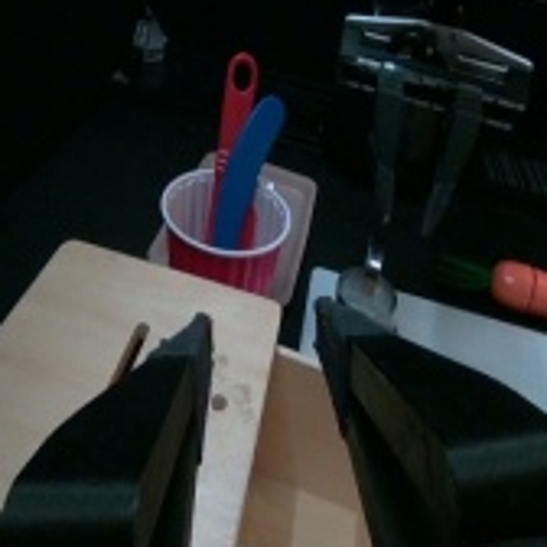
Operator: In three-dimensional space, how far apart are the red knife @ (x=236, y=105) and the spot at pixel (x=226, y=392)?
Robot: approx. 22.6 cm
Operator: In three-dimensional space, how far apart are the spot at pixel (x=252, y=125) and the spot at pixel (x=405, y=262)?
Robot: approx. 28.7 cm
Operator: In three-dimensional space, how far apart are the spot at pixel (x=301, y=392) and the spot at pixel (x=398, y=265)?
Robot: approx. 31.7 cm
Operator: In three-dimensional space, how far apart are the spot at pixel (x=454, y=255) and the spot at pixel (x=99, y=170)?
Robot: approx. 46.7 cm
Operator: What distance is the spot at pixel (x=226, y=392) from the camera at?
Robot: approx. 27.6 cm
Operator: What's the distance from my viewpoint to the red knife @ (x=236, y=105)?
Robot: approx. 43.8 cm
Operator: Depth of the spot at pixel (x=99, y=170) from the viewer?
Robot: approx. 65.6 cm
